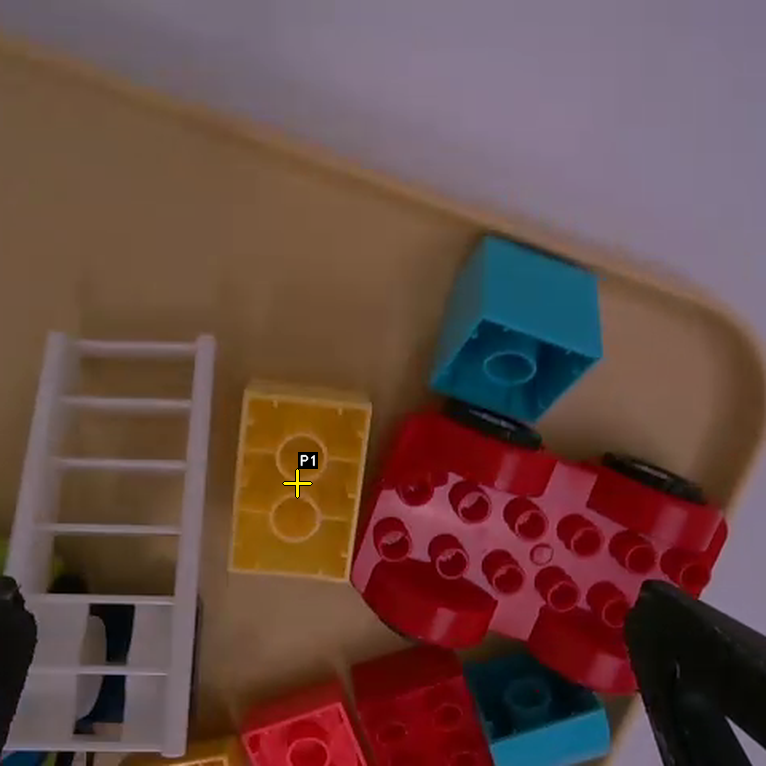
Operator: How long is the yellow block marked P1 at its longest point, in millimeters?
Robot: 50
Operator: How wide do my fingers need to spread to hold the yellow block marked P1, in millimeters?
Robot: 33
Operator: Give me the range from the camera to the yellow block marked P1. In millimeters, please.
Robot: 164
